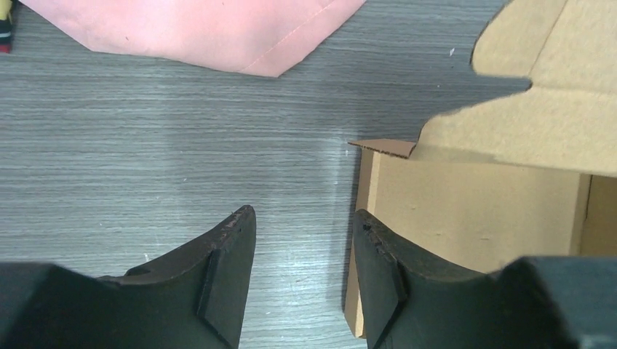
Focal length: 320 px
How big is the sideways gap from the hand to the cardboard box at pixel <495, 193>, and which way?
right 15.1cm
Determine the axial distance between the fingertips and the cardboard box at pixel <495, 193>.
approx. 6.7cm
